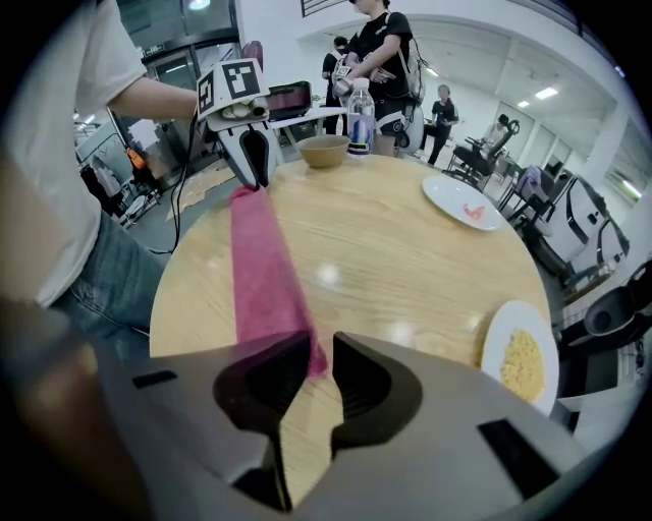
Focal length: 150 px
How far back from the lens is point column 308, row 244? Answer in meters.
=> 0.176 m
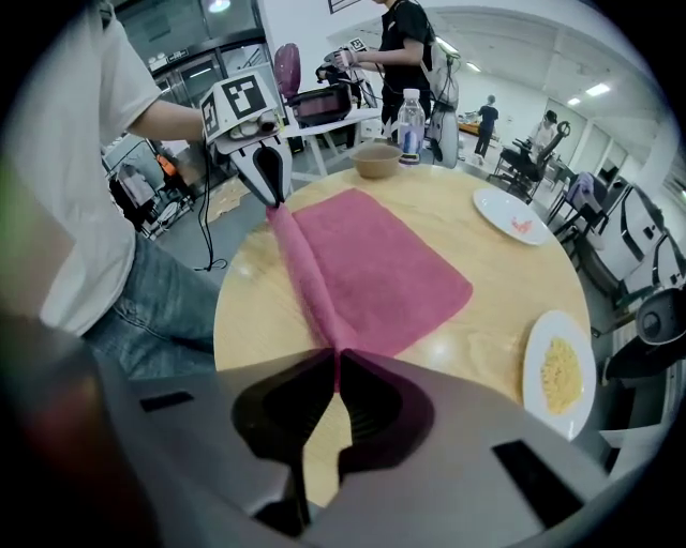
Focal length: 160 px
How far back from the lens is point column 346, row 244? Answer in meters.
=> 0.219 m
